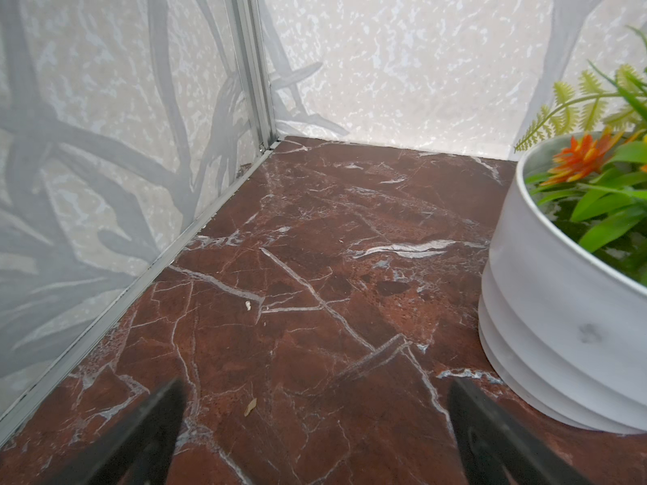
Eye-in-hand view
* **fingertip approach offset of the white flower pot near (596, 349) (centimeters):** 1
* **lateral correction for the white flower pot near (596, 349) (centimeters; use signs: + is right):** 11
